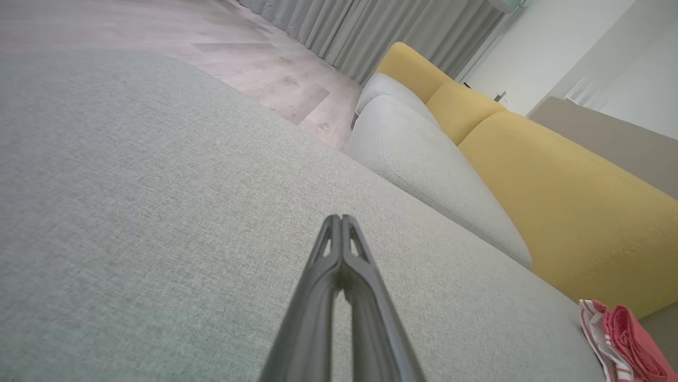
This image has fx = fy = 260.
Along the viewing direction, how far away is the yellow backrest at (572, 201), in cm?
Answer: 76.3
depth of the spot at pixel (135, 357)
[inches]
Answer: 4.3
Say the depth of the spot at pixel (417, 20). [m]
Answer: 3.035
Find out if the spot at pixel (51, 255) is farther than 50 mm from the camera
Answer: yes
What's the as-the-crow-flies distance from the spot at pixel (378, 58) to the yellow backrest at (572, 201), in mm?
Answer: 3123
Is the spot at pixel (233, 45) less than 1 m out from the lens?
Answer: no
